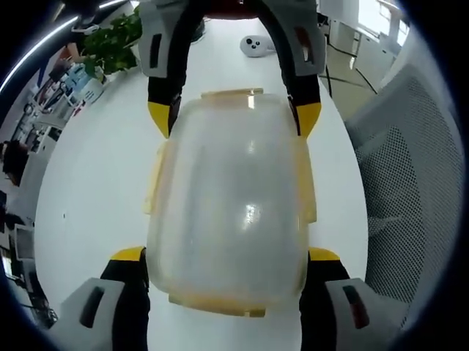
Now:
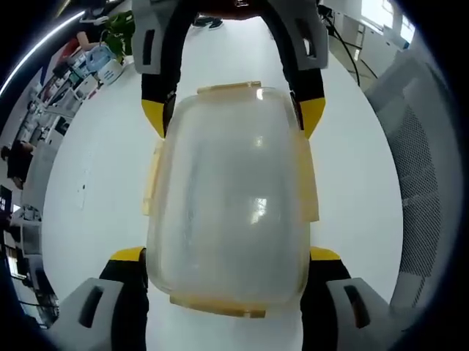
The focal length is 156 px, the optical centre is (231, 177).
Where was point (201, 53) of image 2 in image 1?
hidden
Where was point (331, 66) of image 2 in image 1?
hidden
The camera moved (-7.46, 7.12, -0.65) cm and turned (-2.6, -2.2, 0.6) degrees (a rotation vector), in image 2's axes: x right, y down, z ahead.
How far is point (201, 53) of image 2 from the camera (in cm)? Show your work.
Same point in image 1: hidden, so can't triangulate
Depth by eye ≈ 31.1 cm
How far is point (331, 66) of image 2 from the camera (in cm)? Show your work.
Same point in image 1: hidden, so can't triangulate
Depth by eye ≈ 22.0 cm
